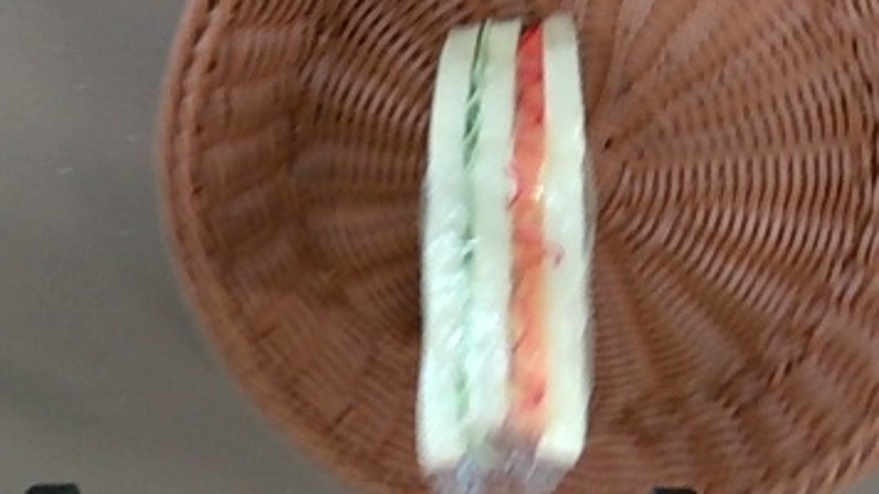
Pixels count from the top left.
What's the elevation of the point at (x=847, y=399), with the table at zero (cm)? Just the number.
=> 4.0
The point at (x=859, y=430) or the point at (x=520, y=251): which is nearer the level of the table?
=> point at (x=859, y=430)
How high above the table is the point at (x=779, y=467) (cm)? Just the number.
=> 4.4
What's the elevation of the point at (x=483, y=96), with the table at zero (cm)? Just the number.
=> 5.7
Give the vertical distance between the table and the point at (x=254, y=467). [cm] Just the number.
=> 0.0
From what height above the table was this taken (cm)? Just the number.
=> 36.0
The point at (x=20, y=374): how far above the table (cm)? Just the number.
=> 0.0
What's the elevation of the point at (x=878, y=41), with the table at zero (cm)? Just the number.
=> 1.8
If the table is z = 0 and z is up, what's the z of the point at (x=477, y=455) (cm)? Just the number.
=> 12.7
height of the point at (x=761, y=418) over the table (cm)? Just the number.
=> 2.7
